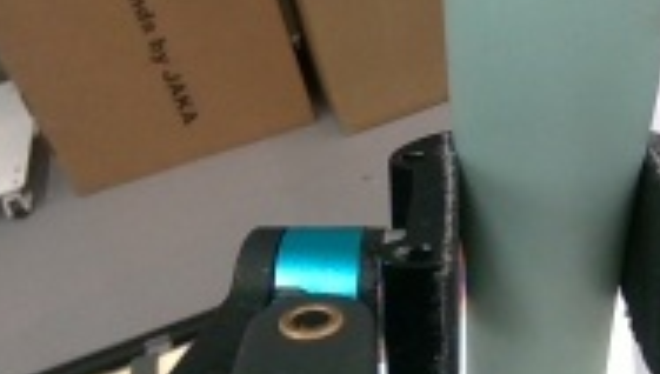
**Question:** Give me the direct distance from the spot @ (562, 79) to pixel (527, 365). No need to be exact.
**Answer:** 51 mm

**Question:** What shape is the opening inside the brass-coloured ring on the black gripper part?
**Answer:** Round

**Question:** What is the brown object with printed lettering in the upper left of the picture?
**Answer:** A cardboard box

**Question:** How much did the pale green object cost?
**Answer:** Can't tell from the photo

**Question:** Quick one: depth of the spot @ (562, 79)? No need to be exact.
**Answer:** 79 mm

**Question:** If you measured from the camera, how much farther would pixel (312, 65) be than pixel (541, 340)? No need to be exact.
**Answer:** 1989 mm

